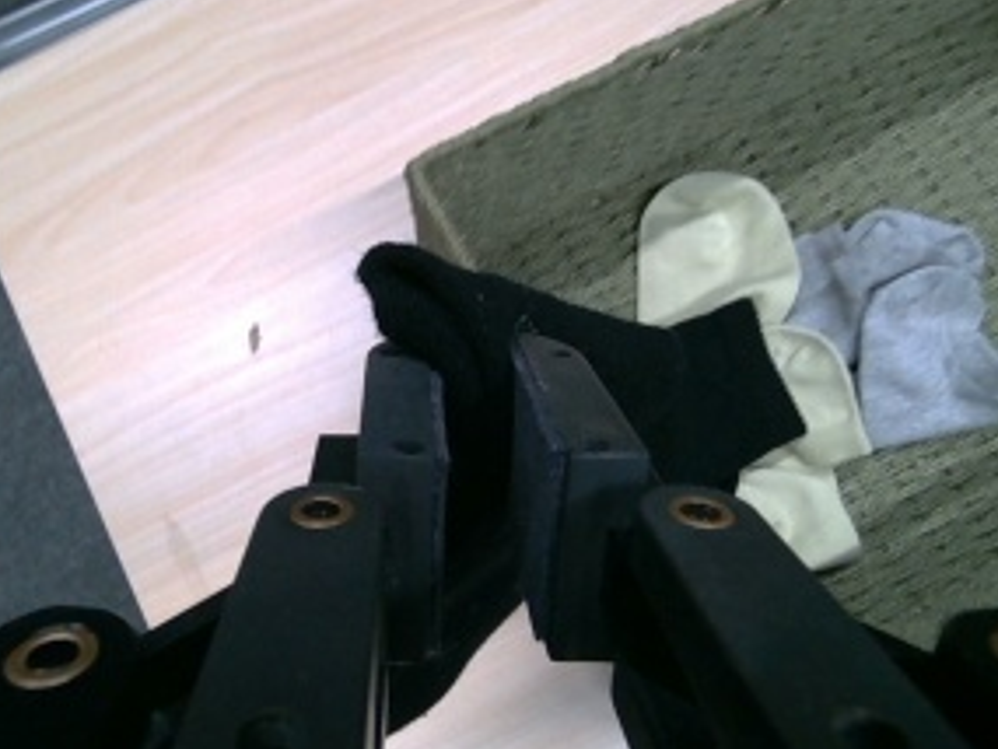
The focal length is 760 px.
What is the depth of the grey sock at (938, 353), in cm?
36.6
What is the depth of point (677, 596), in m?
0.07
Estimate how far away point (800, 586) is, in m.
0.07
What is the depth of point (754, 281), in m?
0.37
